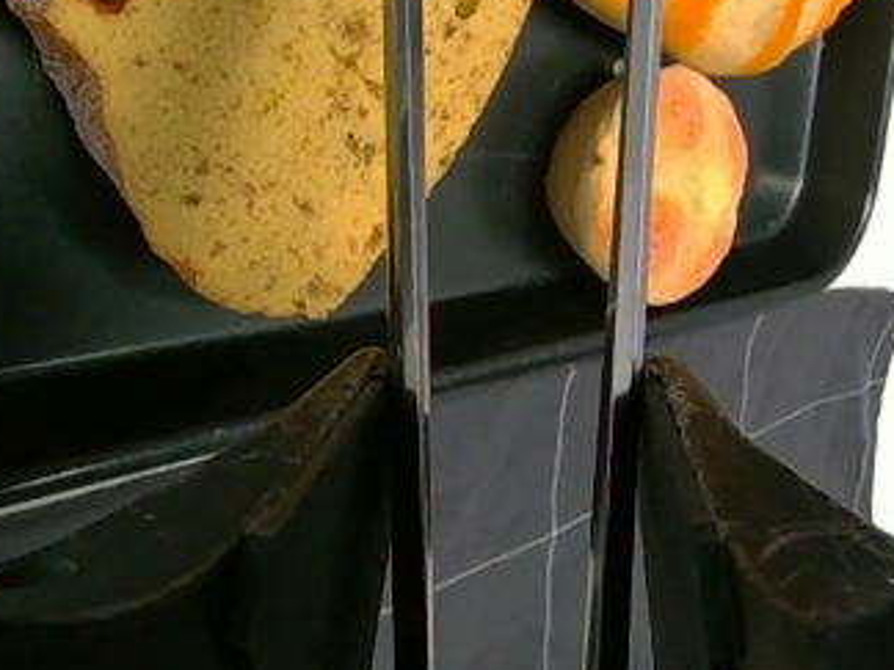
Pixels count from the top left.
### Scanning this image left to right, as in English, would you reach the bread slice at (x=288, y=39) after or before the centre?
before

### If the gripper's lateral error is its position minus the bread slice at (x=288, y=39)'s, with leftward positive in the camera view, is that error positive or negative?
negative

